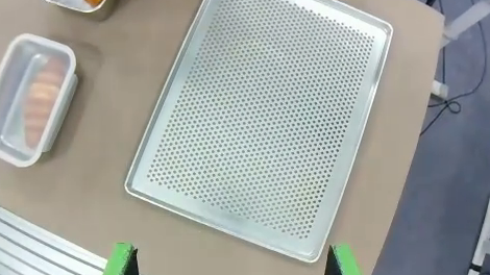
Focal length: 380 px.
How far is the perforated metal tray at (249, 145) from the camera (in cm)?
58.4
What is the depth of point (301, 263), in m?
0.542
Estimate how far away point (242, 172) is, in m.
0.554
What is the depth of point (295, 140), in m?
0.560
